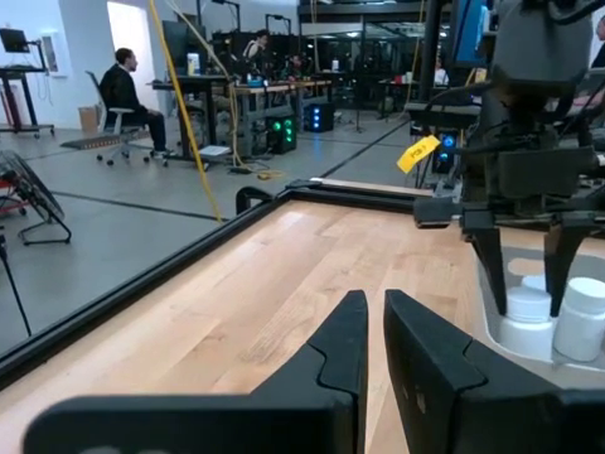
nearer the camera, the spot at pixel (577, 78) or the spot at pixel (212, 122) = the spot at pixel (577, 78)
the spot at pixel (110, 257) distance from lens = 2.44 m
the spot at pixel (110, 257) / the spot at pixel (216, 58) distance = 2.45 m
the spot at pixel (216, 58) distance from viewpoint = 4.06 m
